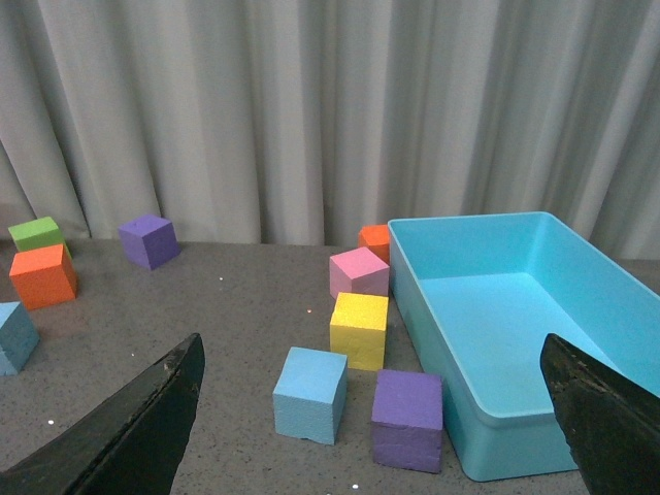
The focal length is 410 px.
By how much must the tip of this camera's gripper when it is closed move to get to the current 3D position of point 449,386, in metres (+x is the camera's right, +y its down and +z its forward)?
(0.099, 0.098, 0.269)

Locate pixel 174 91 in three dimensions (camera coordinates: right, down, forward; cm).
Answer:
(-22.6, -23.5, 59.4)

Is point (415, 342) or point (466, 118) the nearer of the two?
point (415, 342)

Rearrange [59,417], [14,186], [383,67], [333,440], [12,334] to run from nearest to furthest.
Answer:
[333,440], [59,417], [12,334], [383,67], [14,186]

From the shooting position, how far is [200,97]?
1.901 ft

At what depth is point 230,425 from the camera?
401 millimetres

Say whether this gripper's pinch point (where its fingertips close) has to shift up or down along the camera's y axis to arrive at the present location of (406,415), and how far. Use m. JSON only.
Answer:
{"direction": "down", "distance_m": 0.111}

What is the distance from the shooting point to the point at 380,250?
23.05 inches

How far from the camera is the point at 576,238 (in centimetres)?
51.6

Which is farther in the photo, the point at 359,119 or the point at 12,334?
the point at 359,119

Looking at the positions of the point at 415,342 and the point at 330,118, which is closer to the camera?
the point at 415,342

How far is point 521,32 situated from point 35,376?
2.490ft

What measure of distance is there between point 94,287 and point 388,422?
485 mm

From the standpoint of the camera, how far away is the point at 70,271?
1.908 ft

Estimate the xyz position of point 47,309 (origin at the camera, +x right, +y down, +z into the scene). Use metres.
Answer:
(-0.386, 0.078, 0.556)

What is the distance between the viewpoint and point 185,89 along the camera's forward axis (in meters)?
0.583

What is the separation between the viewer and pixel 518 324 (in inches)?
20.47

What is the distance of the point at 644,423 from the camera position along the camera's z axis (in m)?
0.070

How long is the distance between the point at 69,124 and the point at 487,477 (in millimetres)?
720

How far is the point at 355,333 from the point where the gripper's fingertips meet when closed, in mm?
338

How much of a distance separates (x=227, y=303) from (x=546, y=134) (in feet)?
1.722

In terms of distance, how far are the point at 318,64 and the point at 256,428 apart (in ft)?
1.562

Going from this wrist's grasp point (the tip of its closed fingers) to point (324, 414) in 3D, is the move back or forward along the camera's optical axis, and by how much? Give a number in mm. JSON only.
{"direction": "forward", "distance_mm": 262}

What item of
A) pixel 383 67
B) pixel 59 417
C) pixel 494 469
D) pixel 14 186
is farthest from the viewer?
pixel 14 186

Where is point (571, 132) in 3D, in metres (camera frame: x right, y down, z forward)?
(0.376, -0.188, 0.635)

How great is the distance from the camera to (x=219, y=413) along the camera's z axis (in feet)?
1.353

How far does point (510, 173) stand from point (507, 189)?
0.027 metres
